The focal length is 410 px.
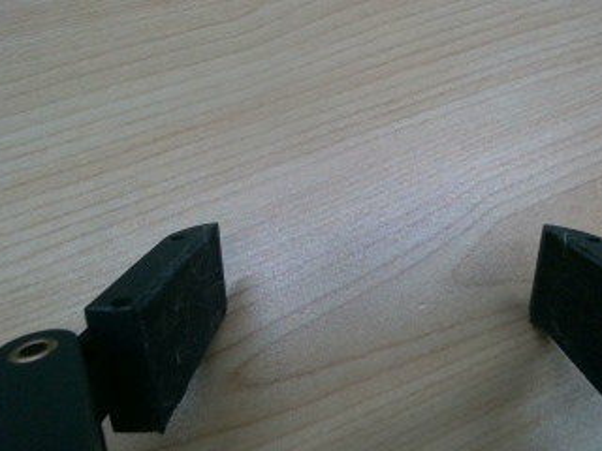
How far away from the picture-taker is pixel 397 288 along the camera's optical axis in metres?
0.11

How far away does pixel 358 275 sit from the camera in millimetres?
109

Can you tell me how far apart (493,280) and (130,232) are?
0.10 metres

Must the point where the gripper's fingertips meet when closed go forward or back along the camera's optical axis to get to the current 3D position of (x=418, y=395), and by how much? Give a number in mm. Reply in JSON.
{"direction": "back", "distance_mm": 19}

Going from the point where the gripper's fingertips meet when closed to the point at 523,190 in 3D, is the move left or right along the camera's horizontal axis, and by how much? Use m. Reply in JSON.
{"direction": "right", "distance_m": 0.047}

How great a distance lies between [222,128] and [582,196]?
4.50 inches

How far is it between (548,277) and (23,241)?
0.448ft

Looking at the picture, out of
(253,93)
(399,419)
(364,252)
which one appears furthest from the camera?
(253,93)

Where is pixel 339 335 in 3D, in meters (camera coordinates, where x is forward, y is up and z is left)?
(0.102, -0.028, -0.010)

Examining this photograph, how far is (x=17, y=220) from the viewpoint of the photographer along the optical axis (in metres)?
0.12

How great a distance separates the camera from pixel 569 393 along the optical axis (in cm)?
9.0

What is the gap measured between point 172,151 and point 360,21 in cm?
8.9

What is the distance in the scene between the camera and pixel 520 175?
120 millimetres

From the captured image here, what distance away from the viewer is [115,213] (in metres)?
0.12

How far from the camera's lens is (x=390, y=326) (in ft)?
0.33

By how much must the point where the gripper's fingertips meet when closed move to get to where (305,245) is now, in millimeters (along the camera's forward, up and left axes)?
(2, 2, 19)

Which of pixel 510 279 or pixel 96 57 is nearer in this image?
pixel 510 279

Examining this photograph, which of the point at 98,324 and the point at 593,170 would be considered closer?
the point at 98,324

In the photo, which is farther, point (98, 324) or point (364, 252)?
point (364, 252)

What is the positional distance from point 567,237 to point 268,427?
3.02 inches

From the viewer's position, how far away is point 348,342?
3.96 inches

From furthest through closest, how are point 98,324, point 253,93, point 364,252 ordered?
point 253,93 → point 364,252 → point 98,324

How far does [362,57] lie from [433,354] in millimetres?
108

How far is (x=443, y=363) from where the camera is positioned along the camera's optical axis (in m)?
0.10

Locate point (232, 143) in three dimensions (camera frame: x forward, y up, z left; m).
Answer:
(0.134, 0.026, 0.022)

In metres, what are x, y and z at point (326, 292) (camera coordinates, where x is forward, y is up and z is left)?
(0.107, -0.018, -0.007)

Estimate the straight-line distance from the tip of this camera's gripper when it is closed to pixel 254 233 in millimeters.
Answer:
34
